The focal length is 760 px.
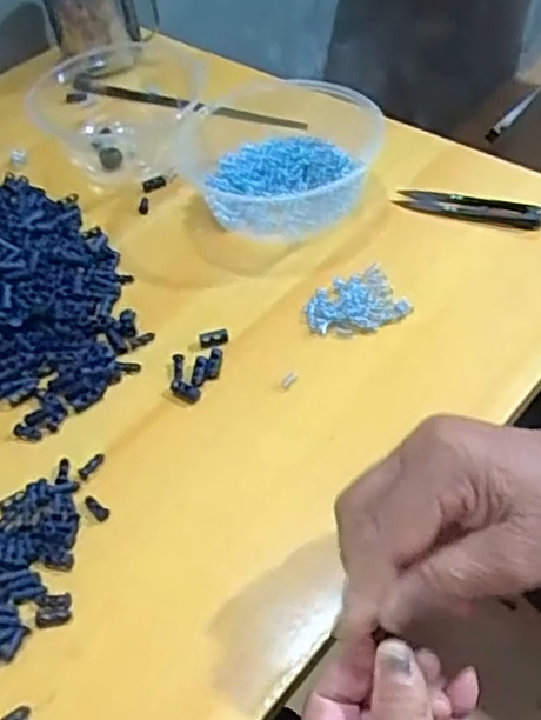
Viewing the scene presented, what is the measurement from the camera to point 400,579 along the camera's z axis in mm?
299

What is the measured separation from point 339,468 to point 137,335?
159 millimetres

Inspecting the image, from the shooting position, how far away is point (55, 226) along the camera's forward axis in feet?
1.80

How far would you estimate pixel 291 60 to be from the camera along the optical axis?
40.01 inches

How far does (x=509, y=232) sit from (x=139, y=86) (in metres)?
0.35

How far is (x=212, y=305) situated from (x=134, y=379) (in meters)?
0.07

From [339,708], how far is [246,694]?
0.141ft

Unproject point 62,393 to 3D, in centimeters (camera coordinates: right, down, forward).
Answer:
(-12.3, 2.0, 45.2)

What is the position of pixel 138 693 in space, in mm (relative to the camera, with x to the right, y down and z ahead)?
(-59, 148, 344)

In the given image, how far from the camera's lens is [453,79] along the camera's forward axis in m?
1.40

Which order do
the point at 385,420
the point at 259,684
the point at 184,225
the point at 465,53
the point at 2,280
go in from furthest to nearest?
the point at 465,53, the point at 184,225, the point at 2,280, the point at 385,420, the point at 259,684

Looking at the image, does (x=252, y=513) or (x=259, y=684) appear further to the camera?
(x=252, y=513)

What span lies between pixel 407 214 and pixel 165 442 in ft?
0.80

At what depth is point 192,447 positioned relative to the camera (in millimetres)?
427

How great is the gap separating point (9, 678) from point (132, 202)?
0.34m

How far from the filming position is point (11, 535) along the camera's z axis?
15.70 inches

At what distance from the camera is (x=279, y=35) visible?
38.54 inches

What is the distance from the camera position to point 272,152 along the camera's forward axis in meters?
0.56

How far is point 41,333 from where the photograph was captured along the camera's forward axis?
480mm

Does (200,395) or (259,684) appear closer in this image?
(259,684)

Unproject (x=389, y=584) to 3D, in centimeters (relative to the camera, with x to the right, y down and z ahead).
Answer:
(4.7, 8.8, 30.0)

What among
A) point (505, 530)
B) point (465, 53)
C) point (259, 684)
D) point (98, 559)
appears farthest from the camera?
point (465, 53)

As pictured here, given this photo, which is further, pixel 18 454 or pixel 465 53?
pixel 465 53
